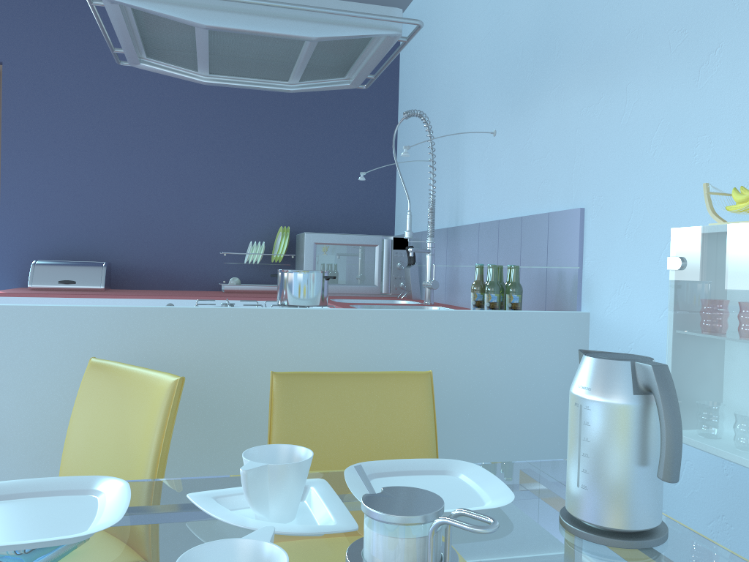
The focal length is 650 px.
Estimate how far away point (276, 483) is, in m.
0.790
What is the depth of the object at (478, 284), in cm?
216.7
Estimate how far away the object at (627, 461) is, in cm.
83.4
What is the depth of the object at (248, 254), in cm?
373.6
